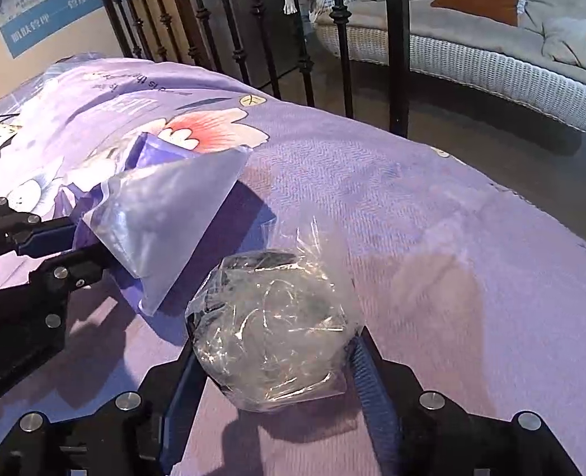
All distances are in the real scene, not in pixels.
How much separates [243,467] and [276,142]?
195mm

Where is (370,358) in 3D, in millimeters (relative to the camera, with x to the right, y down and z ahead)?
(23, 35, 95)

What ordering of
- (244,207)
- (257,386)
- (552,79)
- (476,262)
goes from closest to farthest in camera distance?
(257,386), (476,262), (244,207), (552,79)

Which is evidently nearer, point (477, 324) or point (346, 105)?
point (477, 324)

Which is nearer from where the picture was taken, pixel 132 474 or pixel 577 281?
pixel 132 474

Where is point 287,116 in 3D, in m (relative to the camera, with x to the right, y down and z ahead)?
(-0.004, -0.102, 0.278)

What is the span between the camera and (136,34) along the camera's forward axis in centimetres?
106.0

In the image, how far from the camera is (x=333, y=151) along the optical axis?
207 mm

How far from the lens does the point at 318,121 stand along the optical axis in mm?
262

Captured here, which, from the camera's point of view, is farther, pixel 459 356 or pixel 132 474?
pixel 459 356

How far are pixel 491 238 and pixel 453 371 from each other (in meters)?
0.066

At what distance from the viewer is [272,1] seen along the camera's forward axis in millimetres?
1202

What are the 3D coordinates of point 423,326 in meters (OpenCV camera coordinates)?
(0.055, 0.037, 0.135)

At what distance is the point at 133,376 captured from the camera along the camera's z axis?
0.153 metres

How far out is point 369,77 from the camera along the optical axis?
4.135ft

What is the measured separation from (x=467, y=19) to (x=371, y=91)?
0.486 meters

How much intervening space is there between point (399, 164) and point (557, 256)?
0.104 m

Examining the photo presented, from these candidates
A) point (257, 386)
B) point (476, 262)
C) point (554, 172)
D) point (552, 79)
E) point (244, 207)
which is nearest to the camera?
point (257, 386)

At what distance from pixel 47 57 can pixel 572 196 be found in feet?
6.248

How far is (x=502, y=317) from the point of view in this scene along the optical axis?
12.4 cm

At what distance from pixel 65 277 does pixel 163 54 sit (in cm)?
117.4

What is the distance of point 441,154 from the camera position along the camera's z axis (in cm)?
21.9

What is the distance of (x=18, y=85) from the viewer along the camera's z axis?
0.917m
